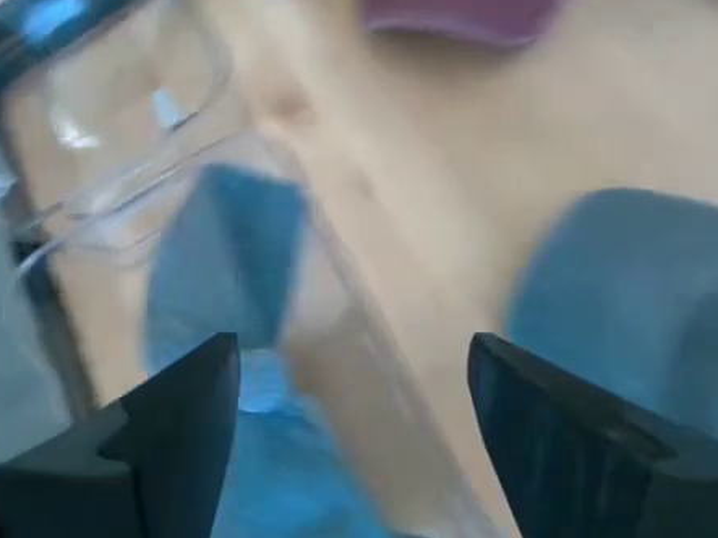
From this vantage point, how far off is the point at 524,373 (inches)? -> 3.4
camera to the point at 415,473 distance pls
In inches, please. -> 11.8
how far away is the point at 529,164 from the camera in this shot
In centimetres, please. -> 34.2
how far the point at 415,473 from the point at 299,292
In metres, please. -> 0.132
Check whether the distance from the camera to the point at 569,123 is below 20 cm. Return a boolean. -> false
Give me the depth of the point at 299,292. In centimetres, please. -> 34.5
